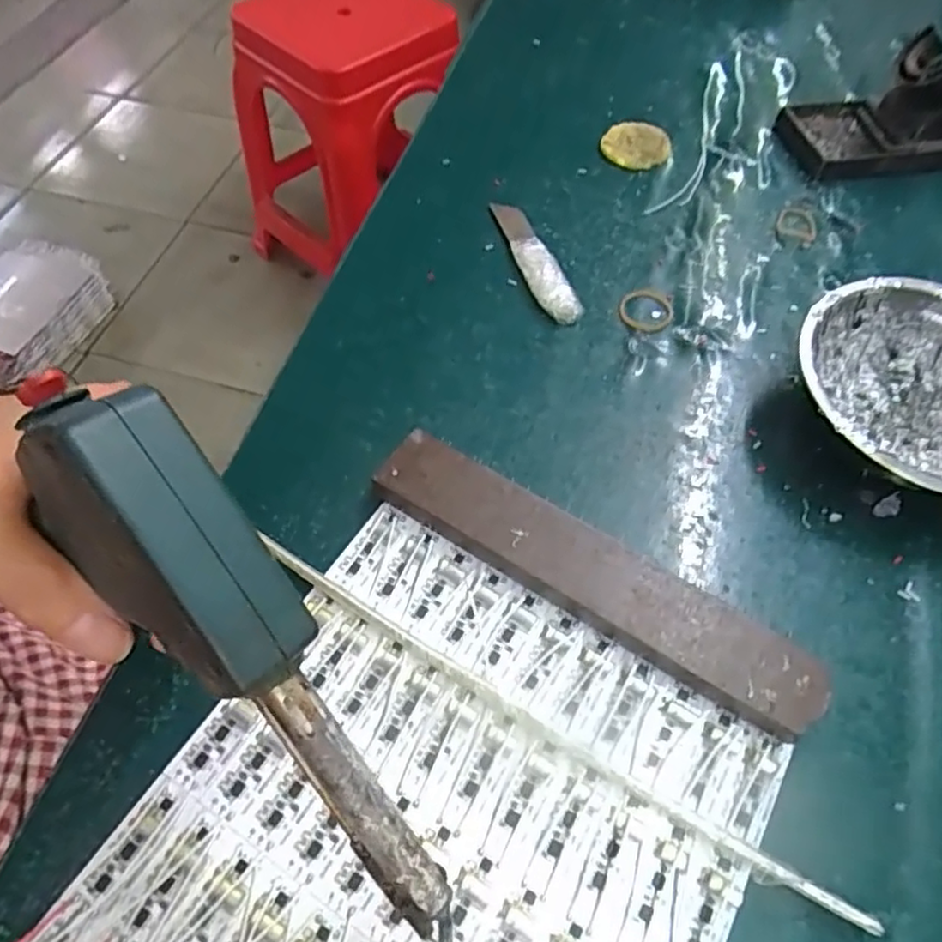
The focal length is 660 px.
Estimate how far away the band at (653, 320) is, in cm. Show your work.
Opposite edges: (617, 311), (674, 311)
Physical size ≈ 3.1 cm
Apparent size = 674 - 617 = 57 px
Depth = focal length × physical size / apparent size = 660 × 3.1 / 57 = 35.9 cm
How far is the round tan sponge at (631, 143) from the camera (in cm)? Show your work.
Opposite edges: (598, 146), (671, 146)
Physical size ≈ 5.0 cm
Apparent size = 671 - 598 = 73 px
Depth = focal length × physical size / apparent size = 660 × 5.0 / 73 = 45.2 cm
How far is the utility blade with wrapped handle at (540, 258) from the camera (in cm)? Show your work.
Opposite edges: (501, 204), (571, 324)
Physical size ≈ 8.2 cm
Apparent size = √((571 - 501)² + (324 - 204)²) = 139 px
Depth = focal length × physical size / apparent size = 660 × 8.2 / 139 = 38.9 cm
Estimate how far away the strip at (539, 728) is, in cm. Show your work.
Opposite edges: (269, 552), (880, 935)
Physical size ≈ 28.0 cm
Apparent size = √((880 - 269)² + (935 - 552)²) = 721 px
Depth = focal length × physical size / apparent size = 660 × 28.0 / 721 = 25.6 cm
